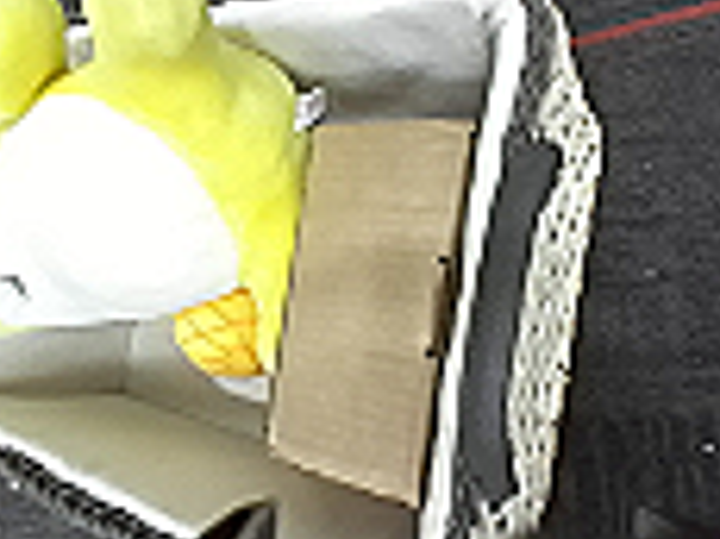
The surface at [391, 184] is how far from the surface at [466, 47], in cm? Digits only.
7.7
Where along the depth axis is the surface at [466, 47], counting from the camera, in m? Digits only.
0.256
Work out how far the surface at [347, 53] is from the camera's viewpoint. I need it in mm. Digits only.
288
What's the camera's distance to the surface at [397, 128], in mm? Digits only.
249
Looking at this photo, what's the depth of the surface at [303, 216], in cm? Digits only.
26.8
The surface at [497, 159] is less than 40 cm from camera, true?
yes
